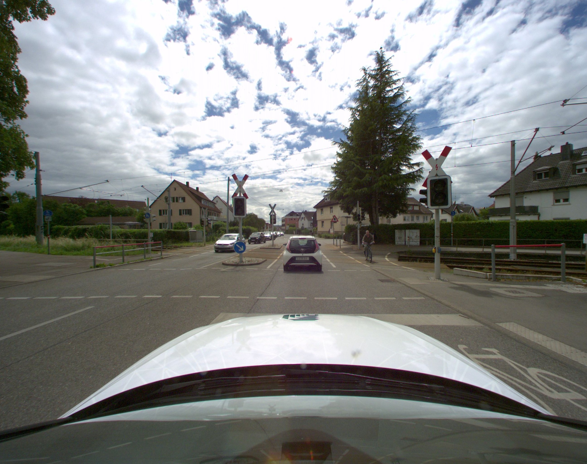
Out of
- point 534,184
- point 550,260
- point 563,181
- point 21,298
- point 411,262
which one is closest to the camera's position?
point 21,298

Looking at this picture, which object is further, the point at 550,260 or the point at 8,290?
the point at 550,260

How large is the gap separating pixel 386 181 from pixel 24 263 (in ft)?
74.4

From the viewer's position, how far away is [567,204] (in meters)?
23.9

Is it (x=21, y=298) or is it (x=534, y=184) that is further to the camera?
(x=534, y=184)

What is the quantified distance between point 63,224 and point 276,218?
160ft

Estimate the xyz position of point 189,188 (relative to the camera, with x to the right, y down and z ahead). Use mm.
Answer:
(-26731, -10296, 54110)

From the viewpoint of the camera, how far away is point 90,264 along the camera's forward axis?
11.1 meters

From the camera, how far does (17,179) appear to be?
981 centimetres

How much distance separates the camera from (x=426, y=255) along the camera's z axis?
15.8m

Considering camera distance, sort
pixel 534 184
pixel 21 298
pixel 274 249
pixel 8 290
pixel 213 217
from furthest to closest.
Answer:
pixel 213 217 > pixel 534 184 > pixel 274 249 > pixel 8 290 > pixel 21 298

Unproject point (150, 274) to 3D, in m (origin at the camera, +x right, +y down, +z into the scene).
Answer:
(-5.74, 1.66, 8.53)

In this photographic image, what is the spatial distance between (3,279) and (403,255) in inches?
757

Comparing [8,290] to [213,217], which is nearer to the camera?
[8,290]

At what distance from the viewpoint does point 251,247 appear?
2177cm

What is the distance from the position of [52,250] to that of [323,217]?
41.0m

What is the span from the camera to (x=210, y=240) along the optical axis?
29.6 m

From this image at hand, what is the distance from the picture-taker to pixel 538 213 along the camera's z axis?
83.8 ft

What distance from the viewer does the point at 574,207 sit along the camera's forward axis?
23.5 metres

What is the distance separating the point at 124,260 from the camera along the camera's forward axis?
1251 cm

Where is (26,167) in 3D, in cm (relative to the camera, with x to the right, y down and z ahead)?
(-1301, -297, 1054)

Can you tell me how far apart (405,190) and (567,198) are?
20.2 metres

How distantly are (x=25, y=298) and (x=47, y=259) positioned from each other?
1061 centimetres
